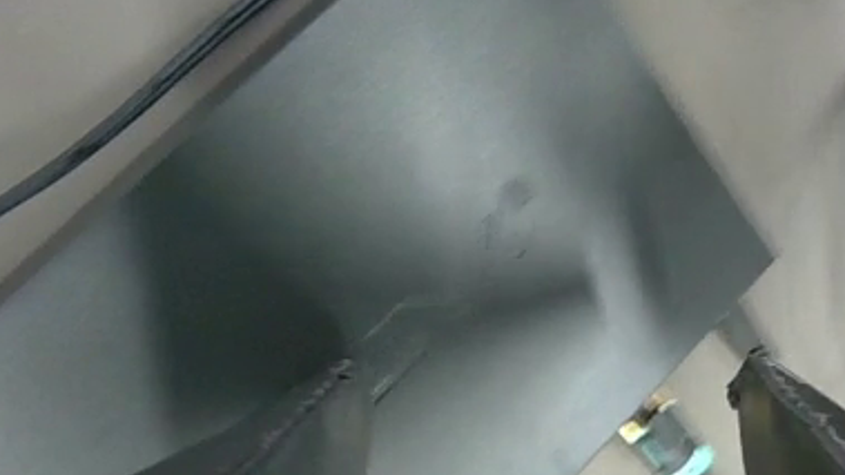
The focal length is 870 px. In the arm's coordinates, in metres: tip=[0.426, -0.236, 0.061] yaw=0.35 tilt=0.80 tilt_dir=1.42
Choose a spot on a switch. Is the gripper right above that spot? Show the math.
Switch: pixel (400, 246)
Where the gripper would land: (516, 357)
Error right in the picture: about -0.022 m
Error up in the picture: about 0.023 m
Picture right, in the arm's axes = (cos(yaw), sin(yaw)) = (cos(0.35), sin(0.35)) = (0.939, 0.343)
Picture up, in the arm's axes = (-sin(yaw), cos(yaw)) = (-0.343, 0.939)
Move = error right * picture right + error up * picture up = -0.022 * (0.939, 0.343) + 0.023 * (-0.343, 0.939) = (-0.029, 0.014) m
Goal = tip + move = (0.426, -0.236) + (-0.029, 0.014) = (0.397, -0.222) m
Length of the move = sqrt((-0.029)^2 + 0.014^2) = 0.032 m
Lined up (within 0.02 m)? 0.032 >= 0.02, so no
